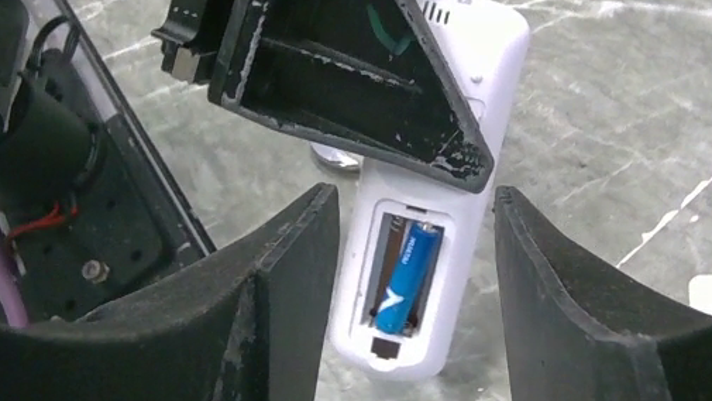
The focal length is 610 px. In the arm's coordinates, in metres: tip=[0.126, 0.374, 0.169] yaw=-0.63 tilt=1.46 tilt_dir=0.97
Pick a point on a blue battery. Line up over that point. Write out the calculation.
Blue battery: pixel (409, 278)
Going straight down, the gripper lands at: (459, 289)
Gap right in the picture ≈ -0.015 m
Gap up in the picture ≈ 0.002 m
Picture right, in the arm's axes = (cos(yaw), sin(yaw)) = (cos(-0.63), sin(-0.63)) = (0.808, -0.589)
Picture up, in the arm's axes = (-sin(yaw), cos(yaw)) = (0.589, 0.808)
Move = gap right · picture right + gap up · picture up = -0.015 · (0.808, -0.589) + 0.002 · (0.589, 0.808) = (-0.011, 0.010) m
New position = tip + move = (0.126, 0.374) + (-0.011, 0.010) = (0.115, 0.384) m
Distance to move = √((-0.011)² + 0.010²) = 0.015 m
Lined up already (within 0.02 m)? 0.015 < 0.02, so yes
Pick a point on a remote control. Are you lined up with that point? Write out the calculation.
Remote control: pixel (465, 236)
Going straight down, the gripper lands at: (459, 289)
Gap right in the picture ≈ 0.004 m
Gap up in the picture ≈ 0.014 m
Picture right, in the arm's axes = (cos(yaw), sin(yaw)) = (cos(-0.63), sin(-0.63)) = (0.808, -0.589)
Picture up, in the arm's axes = (-sin(yaw), cos(yaw)) = (0.589, 0.808)
Move = gap right · picture right + gap up · picture up = 0.004 · (0.808, -0.589) + 0.014 · (0.589, 0.808) = (0.011, 0.009) m
New position = tip + move = (0.126, 0.374) + (0.011, 0.009) = (0.137, 0.383) m
Distance to move = √(0.011² + 0.009²) = 0.014 m
Lined up (within 0.02 m)? 0.014 < 0.02, so yes
